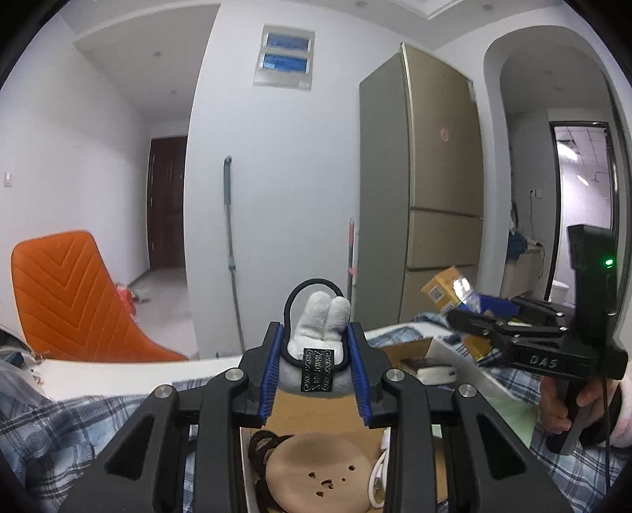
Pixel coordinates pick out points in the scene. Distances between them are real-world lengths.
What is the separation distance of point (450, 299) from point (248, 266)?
114.4 cm

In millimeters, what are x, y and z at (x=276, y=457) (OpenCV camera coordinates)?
(-27, 130, 125)

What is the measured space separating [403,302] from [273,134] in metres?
1.040

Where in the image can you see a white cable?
(380, 470)

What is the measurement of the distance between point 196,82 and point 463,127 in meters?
2.710

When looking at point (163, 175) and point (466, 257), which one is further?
point (163, 175)

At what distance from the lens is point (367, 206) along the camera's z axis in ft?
4.074

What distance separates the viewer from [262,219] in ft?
3.950

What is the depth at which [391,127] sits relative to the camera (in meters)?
0.950

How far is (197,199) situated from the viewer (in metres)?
1.074

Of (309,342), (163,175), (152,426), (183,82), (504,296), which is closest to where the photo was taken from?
(152,426)

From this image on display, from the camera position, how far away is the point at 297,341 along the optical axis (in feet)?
0.355

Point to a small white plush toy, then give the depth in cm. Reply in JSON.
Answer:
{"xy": [322, 316], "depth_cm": 11.4}

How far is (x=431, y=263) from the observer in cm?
97.1

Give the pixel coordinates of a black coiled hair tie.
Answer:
(262, 445)

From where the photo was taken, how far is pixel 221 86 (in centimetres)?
95.9

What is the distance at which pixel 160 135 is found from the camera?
112.40 inches

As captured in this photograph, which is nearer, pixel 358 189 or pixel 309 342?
pixel 309 342

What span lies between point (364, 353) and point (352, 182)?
132.9 centimetres

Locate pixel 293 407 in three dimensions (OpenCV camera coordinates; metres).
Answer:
(-0.022, 0.139, 0.211)
